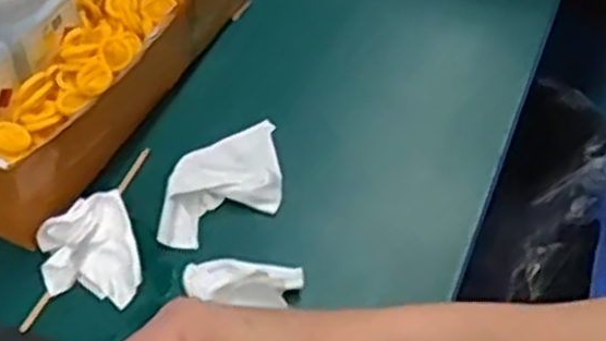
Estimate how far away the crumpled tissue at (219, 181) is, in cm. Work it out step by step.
Edge pixels: (158, 225), (282, 173)
Physical size ≈ 7.5 cm
Size in the image = √((282 − 158)² + (225 − 173)²) = 134 px
Focal length ≈ 860 px
Depth = focal length × physical size / size in the image = 860 × 7.5 / 134 = 48.1 cm
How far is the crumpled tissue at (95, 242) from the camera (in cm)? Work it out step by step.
Edge pixels: (117, 189), (117, 309)
Physical size ≈ 6.1 cm
Size in the image = 309 − 189 = 120 px
Depth = focal length × physical size / size in the image = 860 × 6.1 / 120 = 43.7 cm
